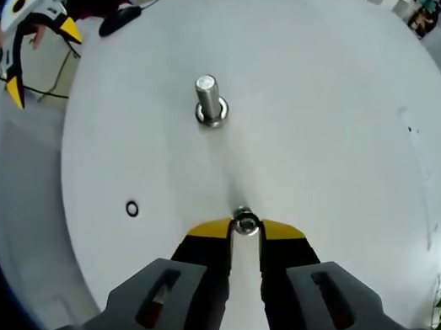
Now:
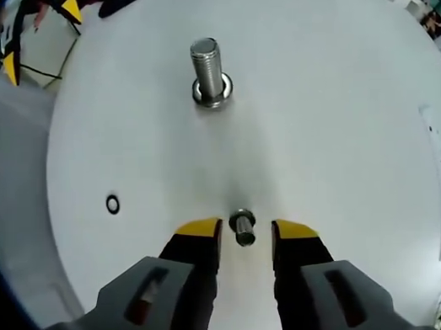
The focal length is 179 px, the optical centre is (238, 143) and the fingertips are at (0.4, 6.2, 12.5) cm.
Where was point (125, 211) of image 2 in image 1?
[144, 214]
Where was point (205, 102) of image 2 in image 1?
[206, 121]
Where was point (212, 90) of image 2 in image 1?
[212, 113]
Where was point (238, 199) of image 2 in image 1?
[239, 203]
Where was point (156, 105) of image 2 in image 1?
[163, 123]
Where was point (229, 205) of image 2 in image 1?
[232, 208]
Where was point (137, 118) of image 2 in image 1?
[146, 134]
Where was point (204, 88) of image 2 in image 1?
[206, 112]
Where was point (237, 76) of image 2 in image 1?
[231, 91]
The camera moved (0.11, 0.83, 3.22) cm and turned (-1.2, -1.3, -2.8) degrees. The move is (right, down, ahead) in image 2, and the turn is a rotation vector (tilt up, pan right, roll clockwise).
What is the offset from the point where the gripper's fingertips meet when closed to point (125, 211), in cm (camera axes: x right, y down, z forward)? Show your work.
In image 1: (144, 214)
Lens distortion: too large to triangulate
Estimated depth ≈ 13.4 cm
Right of the camera ≈ -10.6 cm
Down from the camera ≈ 6.3 cm
Offset = (right, down, depth) - fingertips = (-10.6, 6.3, 13.4) - (0.4, 6.2, 12.5) = (-11.0, 0.1, 0.9) cm
Between the fingers? no
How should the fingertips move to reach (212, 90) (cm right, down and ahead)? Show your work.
In image 1: (212, 113)
Lens distortion: small
Without the rotation = (212, 113) rotated by (1.2, 1.3, 2.8) degrees = (218, 108)
Disparity in y = 108 - 90 = 18 px
Pixels from centre = 108 - 143 = -35 px
Depth = (focal length * move down - pixels from centre * move ahead) / disparity = (179 * 0.83 - (-35) * 3.22) / 18 = (148.57 - (-112.7)) / 18 = 261.27 / 18 = 14.5 cm
Right of the camera ≈ -2.2 cm
Down from the camera ≈ -4.5 cm
Offset = (right, down, depth) - fingertips = (-2.2, -4.5, 14.5) - (0.4, 6.2, 12.5) = (-2.6, -10.7, 2.0) cm
Between the fingers? no
